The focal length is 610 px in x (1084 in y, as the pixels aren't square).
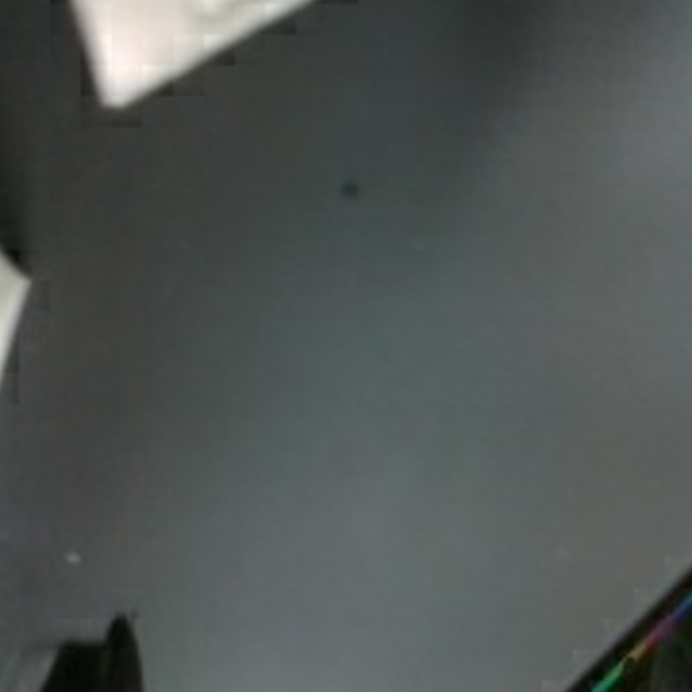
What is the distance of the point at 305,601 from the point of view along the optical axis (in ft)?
0.590

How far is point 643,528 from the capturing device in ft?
0.508

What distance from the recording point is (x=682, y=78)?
0.119m

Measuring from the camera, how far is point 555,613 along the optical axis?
0.552 ft

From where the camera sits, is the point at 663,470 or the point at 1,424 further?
the point at 1,424

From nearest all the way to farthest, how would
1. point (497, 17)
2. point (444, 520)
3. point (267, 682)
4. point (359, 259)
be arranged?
point (497, 17) < point (359, 259) < point (444, 520) < point (267, 682)

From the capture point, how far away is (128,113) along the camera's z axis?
13.7 cm

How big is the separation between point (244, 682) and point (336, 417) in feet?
0.230

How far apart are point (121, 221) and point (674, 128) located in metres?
0.123

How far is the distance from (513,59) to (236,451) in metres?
0.090

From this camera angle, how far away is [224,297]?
150 mm

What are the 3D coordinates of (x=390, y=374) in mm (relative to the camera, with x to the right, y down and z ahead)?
(11, 4, 151)

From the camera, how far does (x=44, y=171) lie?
145 millimetres

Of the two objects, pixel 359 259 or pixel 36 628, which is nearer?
pixel 359 259

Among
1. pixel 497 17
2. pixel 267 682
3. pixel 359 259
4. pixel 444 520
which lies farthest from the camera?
pixel 267 682

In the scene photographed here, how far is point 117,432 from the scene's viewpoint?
0.551ft

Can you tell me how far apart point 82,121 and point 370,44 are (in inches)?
2.61

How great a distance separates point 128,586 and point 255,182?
0.298 feet

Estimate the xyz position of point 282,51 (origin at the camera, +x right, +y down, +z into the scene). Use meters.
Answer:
(-0.013, -0.035, 0.129)

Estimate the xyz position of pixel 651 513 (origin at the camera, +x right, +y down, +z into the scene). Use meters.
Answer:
(0.078, 0.024, 0.153)

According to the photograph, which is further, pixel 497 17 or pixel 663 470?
pixel 663 470

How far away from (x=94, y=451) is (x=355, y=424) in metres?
0.074

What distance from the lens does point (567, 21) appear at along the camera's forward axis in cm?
11.9
